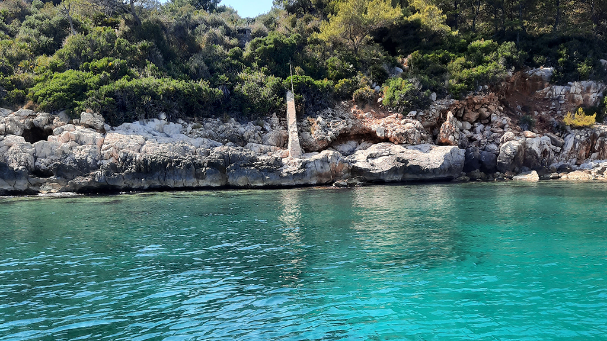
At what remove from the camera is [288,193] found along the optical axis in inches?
864

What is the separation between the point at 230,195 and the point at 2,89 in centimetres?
1718

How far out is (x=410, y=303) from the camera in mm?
7324

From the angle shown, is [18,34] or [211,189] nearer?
[211,189]

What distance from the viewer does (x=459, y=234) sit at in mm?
12445

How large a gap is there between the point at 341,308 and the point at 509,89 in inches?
1216

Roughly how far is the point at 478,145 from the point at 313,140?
1139cm

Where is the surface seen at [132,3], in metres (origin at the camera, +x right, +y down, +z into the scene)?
(-14.45, -14.10, 34.62)

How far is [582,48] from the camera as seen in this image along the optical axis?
32938 millimetres

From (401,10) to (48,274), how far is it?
33767mm

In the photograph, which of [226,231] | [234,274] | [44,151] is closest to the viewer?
[234,274]

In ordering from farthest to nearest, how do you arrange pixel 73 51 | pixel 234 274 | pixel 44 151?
1. pixel 73 51
2. pixel 44 151
3. pixel 234 274

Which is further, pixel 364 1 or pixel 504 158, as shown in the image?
pixel 364 1

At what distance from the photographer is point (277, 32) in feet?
119

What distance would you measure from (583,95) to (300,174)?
76.6 ft

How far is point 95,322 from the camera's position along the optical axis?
22.0ft

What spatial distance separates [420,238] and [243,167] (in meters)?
14.0

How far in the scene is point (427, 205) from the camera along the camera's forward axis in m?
17.2

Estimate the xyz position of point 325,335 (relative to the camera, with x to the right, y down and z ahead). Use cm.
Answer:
(34, 249, 618)

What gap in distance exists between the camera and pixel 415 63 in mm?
33156

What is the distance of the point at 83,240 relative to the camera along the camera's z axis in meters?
12.5

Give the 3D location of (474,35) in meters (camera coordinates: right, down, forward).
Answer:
(14.65, -11.55, 35.09)
